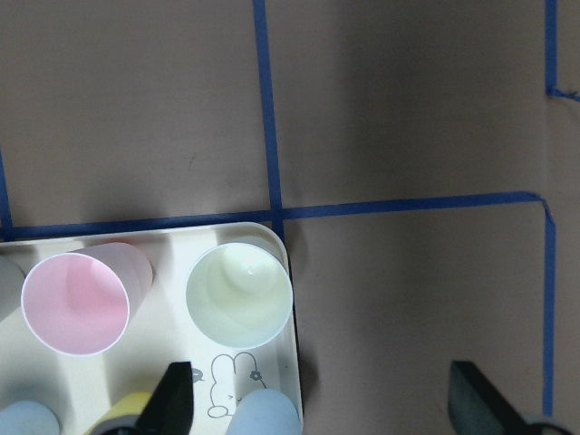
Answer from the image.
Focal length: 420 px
depth of the point at <276, 415>
(in inches) Tell me briefly. Approximately 13.6 inches.
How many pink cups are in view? There is one pink cup.
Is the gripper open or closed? Open
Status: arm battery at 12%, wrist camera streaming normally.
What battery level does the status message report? 12%
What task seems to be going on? Handling cups on a tray
